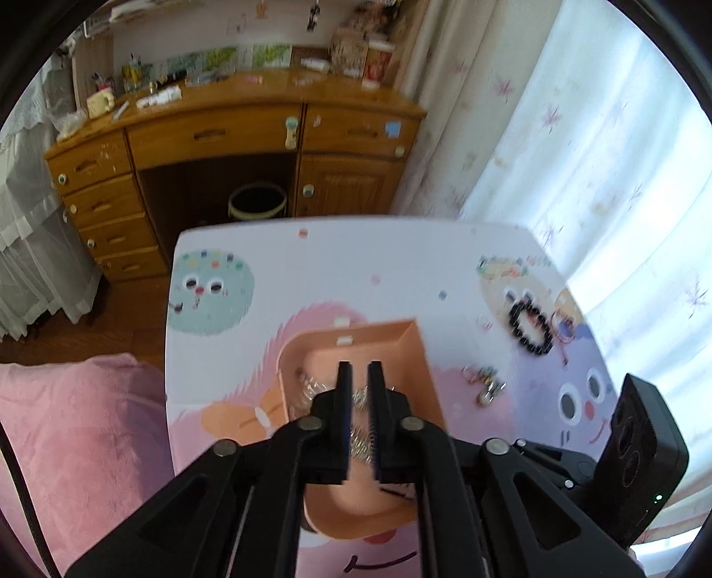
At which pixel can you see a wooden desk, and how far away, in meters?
(249, 129), 0.560 meters

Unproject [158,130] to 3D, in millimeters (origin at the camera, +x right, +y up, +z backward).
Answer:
(-499, 437, -457)

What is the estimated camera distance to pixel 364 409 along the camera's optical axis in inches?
9.53

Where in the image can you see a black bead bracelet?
(532, 329)

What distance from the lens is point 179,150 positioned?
0.531 meters

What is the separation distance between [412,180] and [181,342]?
2.579ft

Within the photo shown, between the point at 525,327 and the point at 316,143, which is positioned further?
the point at 316,143

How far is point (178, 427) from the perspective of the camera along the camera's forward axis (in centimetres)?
19.4

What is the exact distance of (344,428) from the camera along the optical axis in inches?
3.11

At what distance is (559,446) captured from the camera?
24.9 centimetres

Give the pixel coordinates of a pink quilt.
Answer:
(76, 436)

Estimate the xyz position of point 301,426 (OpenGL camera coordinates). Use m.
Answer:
(-0.016, -0.038, -0.076)

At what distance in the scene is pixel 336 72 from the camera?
76.1 centimetres

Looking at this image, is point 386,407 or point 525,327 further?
point 525,327

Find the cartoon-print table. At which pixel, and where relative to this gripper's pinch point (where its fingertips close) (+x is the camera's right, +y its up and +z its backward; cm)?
(312, 267), offset (-5.0, 7.5, -19.1)

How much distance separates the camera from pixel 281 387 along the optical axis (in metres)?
0.195

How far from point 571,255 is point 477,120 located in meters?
0.363

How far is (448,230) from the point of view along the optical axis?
1.384 feet

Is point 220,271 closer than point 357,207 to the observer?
Yes

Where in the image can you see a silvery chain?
(363, 438)

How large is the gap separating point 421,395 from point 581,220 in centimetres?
45.3

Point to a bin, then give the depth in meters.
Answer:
(257, 202), 0.997 meters

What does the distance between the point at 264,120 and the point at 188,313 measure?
555 mm
